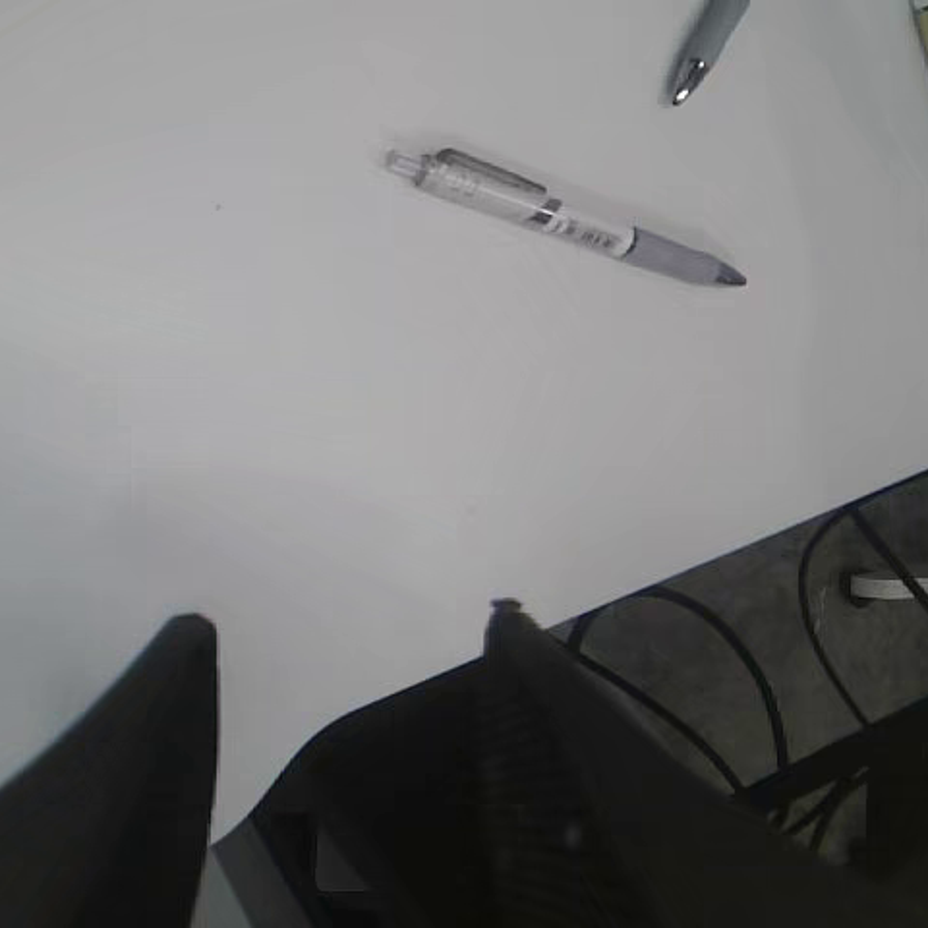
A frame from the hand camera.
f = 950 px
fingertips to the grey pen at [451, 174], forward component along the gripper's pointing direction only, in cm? 22.1 cm
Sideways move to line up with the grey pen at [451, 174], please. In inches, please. right 1.4 in
